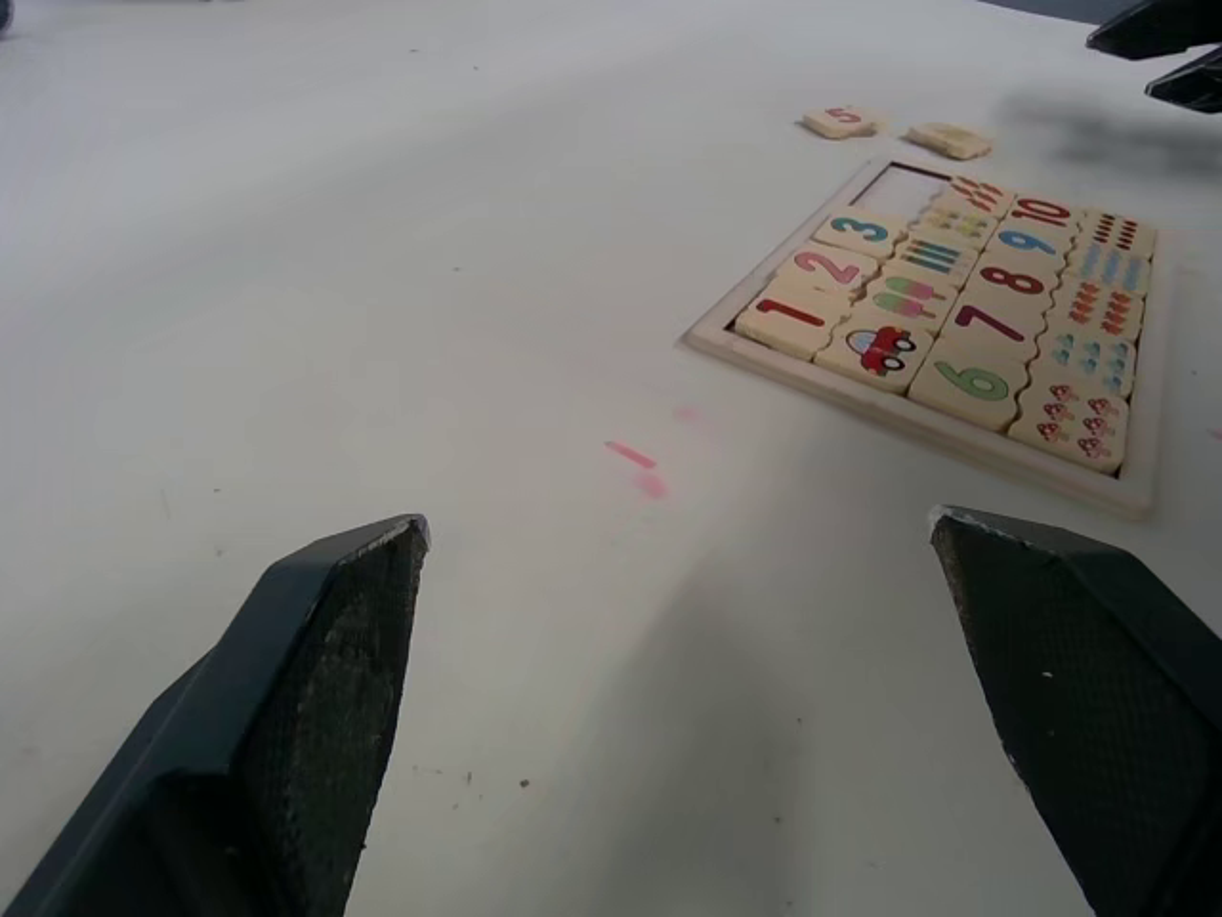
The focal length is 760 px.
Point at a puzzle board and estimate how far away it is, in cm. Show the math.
Position in the image: (990, 319)
Opposite edges: (781, 244), (1161, 377)
Size in the image = √((1161 - 781)² + (377 - 244)²) = 403 px
Real size ≈ 13.3 cm
Depth = focal length · real size / size in the image = 760 · 13.3 / 403 = 25.1 cm
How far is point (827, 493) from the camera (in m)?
0.190
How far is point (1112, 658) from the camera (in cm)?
6.7
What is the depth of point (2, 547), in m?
0.159
